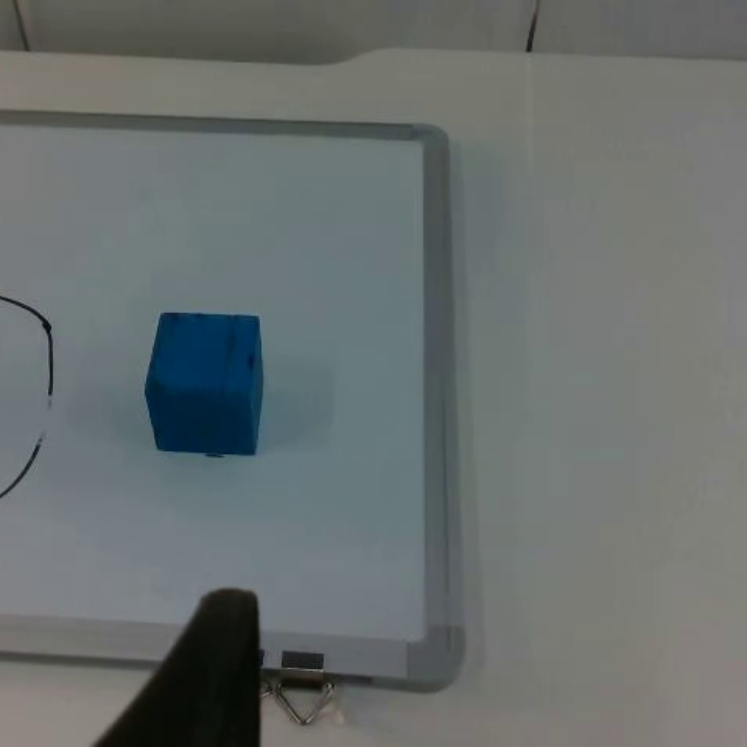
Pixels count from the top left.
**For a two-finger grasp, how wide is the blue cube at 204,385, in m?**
About 0.06 meters.

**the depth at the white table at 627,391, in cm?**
Roughly 50 centimeters from the viewpoint.

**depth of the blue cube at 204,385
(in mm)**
About 435 millimeters.

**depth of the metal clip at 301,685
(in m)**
0.40 meters from the camera.

